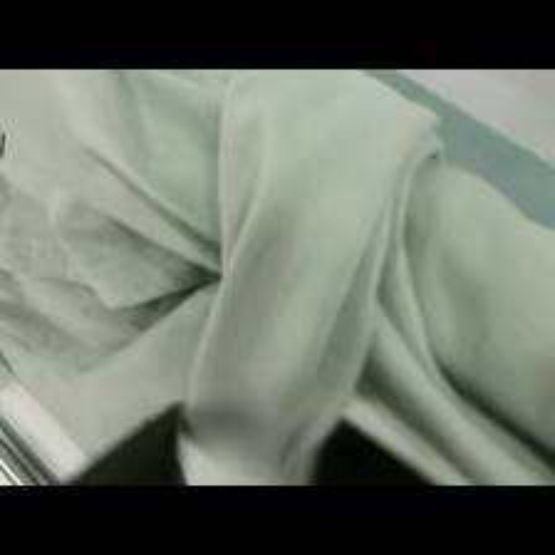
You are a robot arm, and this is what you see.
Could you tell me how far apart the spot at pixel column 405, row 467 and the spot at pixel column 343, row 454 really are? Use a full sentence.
A string stretched from the spot at pixel column 405, row 467 to the spot at pixel column 343, row 454 would measure 1.7 centimeters.
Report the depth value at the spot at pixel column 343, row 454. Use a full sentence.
The range from the camera to the spot at pixel column 343, row 454 is 15.2 centimeters.
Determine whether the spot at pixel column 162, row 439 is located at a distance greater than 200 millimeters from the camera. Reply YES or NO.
NO
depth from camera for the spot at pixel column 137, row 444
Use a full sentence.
In camera coordinates, the spot at pixel column 137, row 444 has a depth of 15.4 centimeters.
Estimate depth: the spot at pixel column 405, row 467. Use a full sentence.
The spot at pixel column 405, row 467 sits 14.2 centimeters from the camera.
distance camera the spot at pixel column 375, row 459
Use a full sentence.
The distance from the camera to the spot at pixel column 375, row 459 is 14.5 centimeters.
